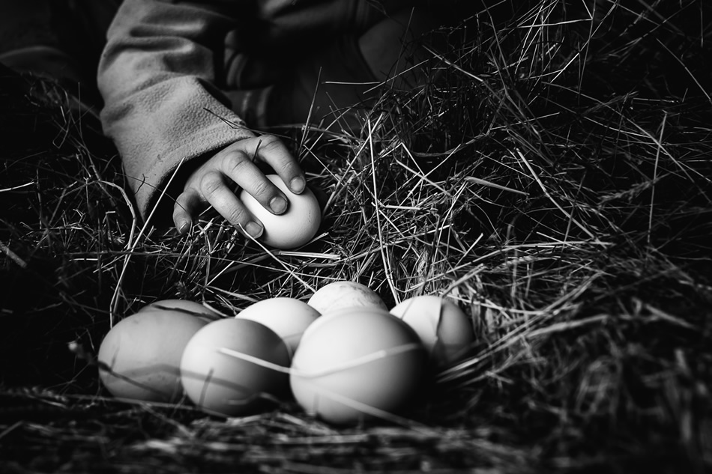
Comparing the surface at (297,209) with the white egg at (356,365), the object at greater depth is the surface at (297,209).
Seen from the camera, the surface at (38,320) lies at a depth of 31 cm.
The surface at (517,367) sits 26 cm from the camera.
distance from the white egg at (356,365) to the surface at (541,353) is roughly 7 cm
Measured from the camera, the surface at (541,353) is 26 cm away.
